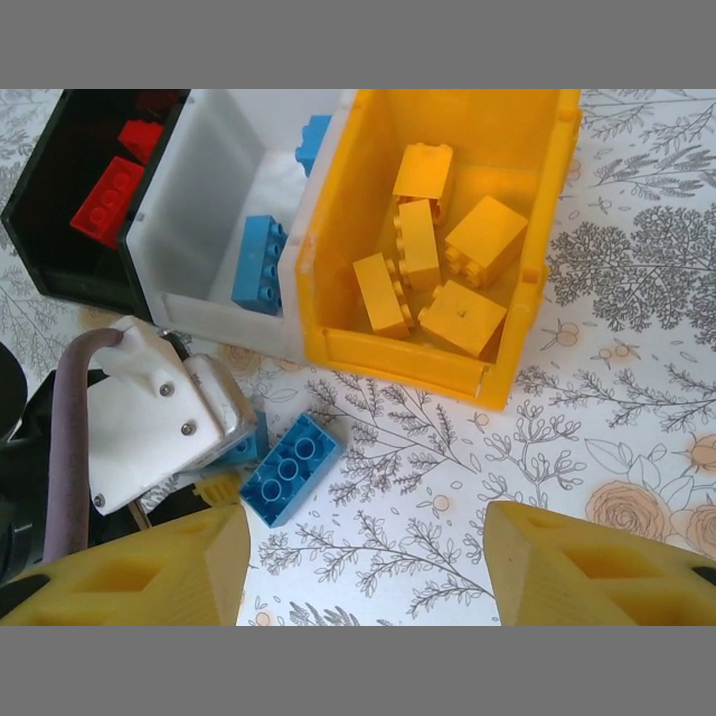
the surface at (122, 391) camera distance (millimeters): 181
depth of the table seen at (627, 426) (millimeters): 241
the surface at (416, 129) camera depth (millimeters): 285
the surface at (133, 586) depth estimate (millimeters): 70
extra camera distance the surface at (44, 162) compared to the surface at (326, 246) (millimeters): 79
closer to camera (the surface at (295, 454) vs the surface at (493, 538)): surface at (493, 538)
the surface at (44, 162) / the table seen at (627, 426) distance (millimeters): 430
